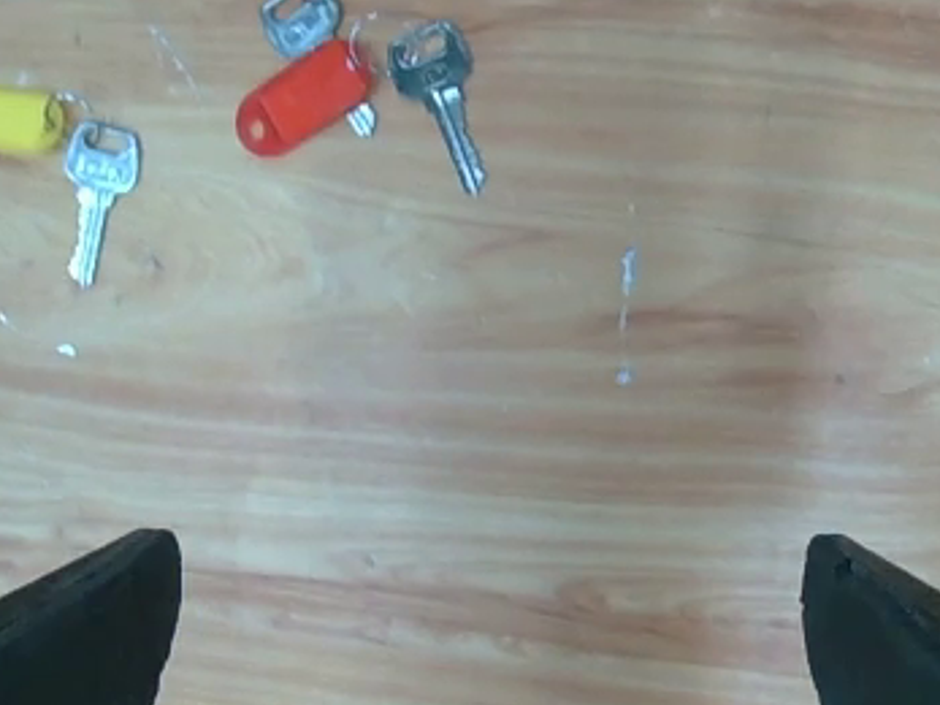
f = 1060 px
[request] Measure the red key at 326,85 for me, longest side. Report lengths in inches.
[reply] About 1.9in.
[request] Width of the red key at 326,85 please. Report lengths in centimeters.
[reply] About 2.2cm.
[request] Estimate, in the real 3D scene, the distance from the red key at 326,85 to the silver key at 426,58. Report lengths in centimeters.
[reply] About 3.2cm.
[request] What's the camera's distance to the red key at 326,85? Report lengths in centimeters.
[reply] About 32.7cm.
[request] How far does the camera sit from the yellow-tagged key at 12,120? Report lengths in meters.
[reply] About 0.345m.
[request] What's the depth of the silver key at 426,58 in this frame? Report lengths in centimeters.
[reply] About 32.5cm.
